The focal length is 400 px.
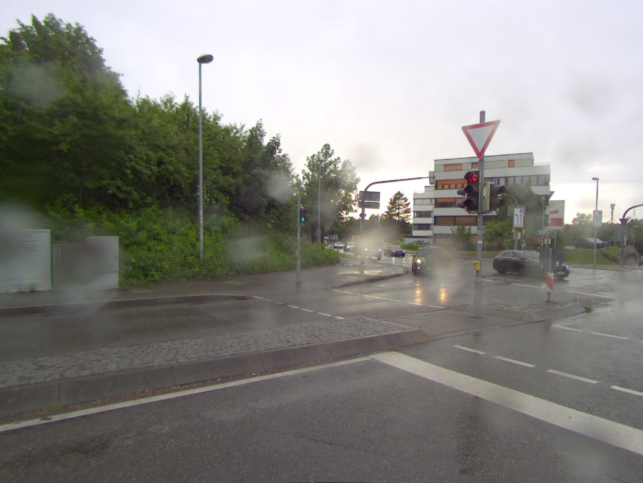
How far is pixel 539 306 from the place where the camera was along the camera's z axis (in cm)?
1009

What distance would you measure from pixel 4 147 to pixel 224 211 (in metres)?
10.0

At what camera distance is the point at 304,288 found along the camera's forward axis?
13.0 metres

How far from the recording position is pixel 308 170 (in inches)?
2356

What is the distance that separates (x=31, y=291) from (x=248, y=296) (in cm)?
554

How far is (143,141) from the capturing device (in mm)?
16776

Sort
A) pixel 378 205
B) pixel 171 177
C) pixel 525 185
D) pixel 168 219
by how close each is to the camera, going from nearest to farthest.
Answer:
pixel 168 219
pixel 171 177
pixel 378 205
pixel 525 185

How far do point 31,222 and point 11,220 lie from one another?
0.50m

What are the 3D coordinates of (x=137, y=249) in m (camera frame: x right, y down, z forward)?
(-6.00, 0.26, 13.04)

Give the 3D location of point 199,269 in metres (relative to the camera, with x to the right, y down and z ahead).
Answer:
(-4.58, 0.99, 14.93)

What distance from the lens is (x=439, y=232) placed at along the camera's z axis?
72.7 metres

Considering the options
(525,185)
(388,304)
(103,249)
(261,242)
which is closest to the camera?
(388,304)

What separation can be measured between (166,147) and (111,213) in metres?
4.23

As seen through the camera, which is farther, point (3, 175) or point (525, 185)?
point (525, 185)

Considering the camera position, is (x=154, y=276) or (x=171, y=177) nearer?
(x=154, y=276)

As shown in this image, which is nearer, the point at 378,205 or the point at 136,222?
the point at 136,222

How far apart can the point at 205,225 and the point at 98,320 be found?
8.00 metres

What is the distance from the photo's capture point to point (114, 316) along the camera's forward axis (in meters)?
11.7

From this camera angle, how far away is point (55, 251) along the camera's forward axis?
10711 mm

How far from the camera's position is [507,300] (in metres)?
9.90

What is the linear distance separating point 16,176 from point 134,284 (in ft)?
17.1

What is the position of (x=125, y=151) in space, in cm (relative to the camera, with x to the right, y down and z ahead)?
(-737, -324, 1512)

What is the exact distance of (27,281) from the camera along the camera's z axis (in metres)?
10.4
